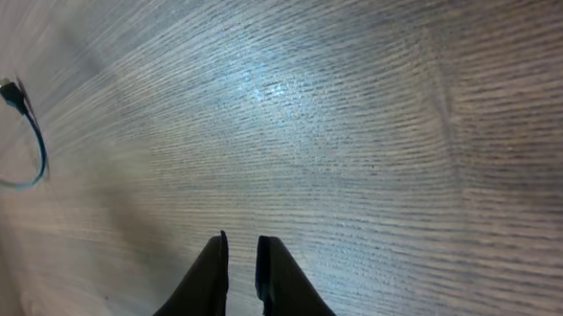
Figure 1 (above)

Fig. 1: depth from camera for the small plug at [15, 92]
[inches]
16.6 in
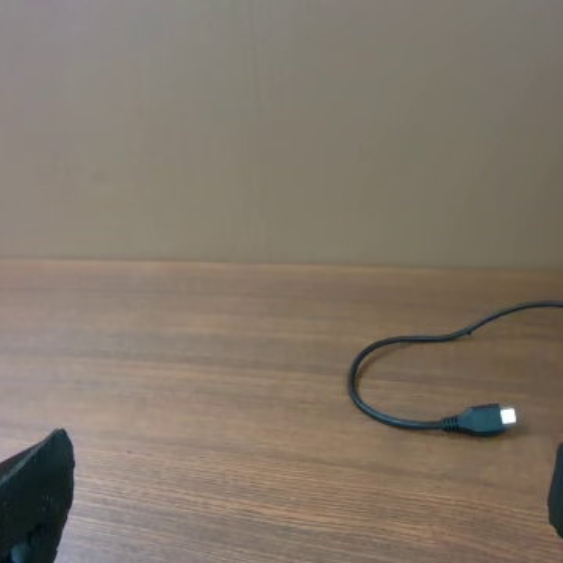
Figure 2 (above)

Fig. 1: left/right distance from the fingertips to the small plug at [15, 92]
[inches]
11.5 in left
